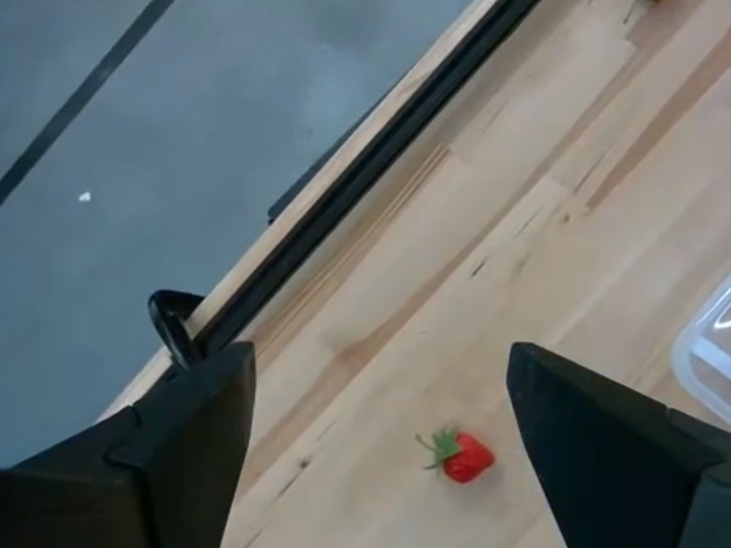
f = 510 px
From the strawberry @ column 467, row 455, how far is the spot at column 325, row 448? -> 10.9 cm
Give the depth of the strawberry @ column 467, row 455 relative to the camera. -> 34.2 cm
the depth at the spot at column 325, row 448? -> 38.7 cm
